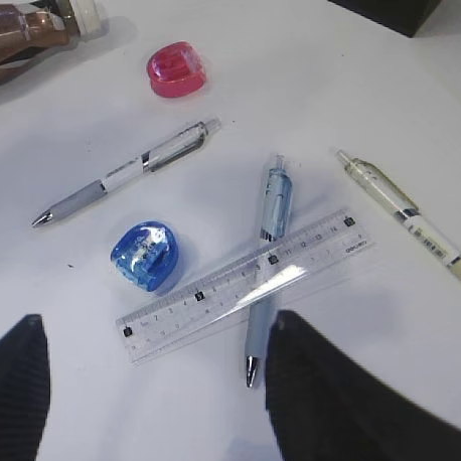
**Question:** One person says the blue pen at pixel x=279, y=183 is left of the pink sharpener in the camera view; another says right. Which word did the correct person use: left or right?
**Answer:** right

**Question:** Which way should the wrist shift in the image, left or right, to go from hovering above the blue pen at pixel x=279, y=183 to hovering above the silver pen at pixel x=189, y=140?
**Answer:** left

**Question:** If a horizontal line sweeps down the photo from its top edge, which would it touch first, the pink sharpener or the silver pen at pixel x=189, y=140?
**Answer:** the pink sharpener

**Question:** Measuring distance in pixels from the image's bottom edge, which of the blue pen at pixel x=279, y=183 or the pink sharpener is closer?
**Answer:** the blue pen

